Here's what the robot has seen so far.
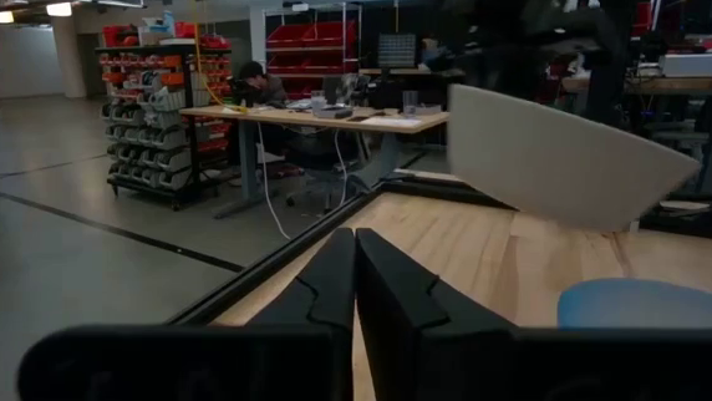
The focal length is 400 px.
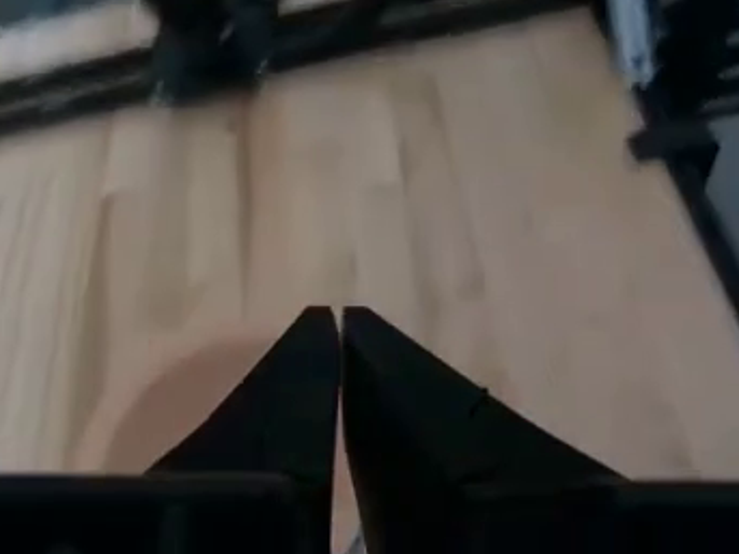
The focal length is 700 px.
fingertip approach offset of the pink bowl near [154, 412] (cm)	28.6
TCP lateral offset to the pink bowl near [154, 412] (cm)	9.5 left
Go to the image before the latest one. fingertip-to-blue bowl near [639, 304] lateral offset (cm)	27.0 right
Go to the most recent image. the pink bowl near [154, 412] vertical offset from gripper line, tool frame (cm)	21.1 down
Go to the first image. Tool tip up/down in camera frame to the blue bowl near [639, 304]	down
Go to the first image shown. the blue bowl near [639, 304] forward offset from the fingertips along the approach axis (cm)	20.1
